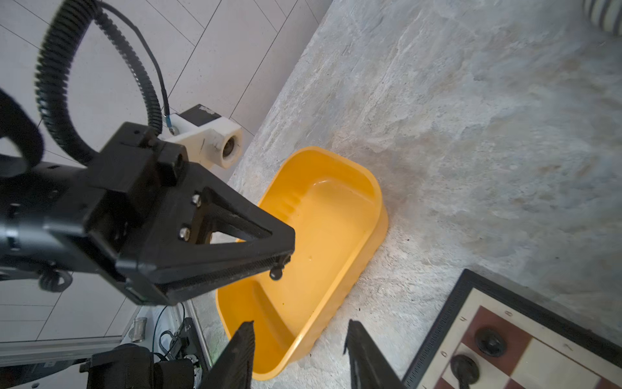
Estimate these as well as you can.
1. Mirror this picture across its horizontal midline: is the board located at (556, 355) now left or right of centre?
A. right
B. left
A. right
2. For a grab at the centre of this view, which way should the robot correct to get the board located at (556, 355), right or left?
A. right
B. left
A. right
